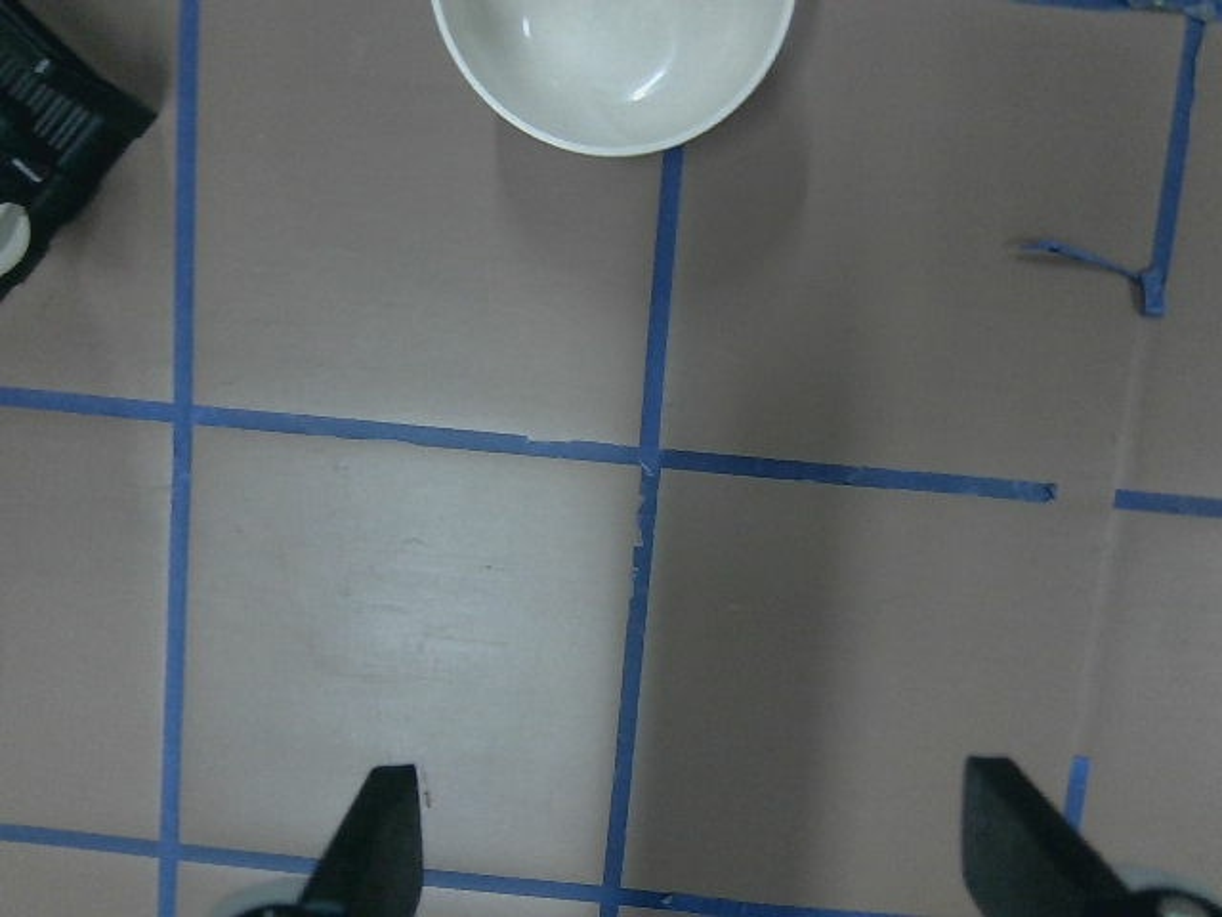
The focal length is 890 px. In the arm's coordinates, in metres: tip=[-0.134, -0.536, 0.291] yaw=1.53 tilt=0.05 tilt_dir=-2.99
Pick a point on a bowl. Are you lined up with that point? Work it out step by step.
Bowl: pixel (600, 77)
Going straight down, the gripper lands at: (651, 537)
Gap right in the picture ≈ -0.020 m
Gap up in the picture ≈ 0.225 m
Picture right, in the arm's axes = (cos(yaw), sin(yaw)) = (cos(1.53), sin(1.53)) = (0.041, 0.999)
Picture up, in the arm's axes = (-sin(yaw), cos(yaw)) = (-0.999, 0.041)
Move = gap right × picture right + gap up × picture up = -0.020 × (0.041, 0.999) + 0.225 × (-0.999, 0.041) = (-0.226, -0.011) m
New position = tip + move = (-0.134, -0.536) + (-0.226, -0.011) = (-0.360, -0.547) m
Distance to move = √((-0.226)² + (-0.011)²) = 0.226 m
Lined up (within 0.02 m)? 0.226 ≥ 0.02, so no
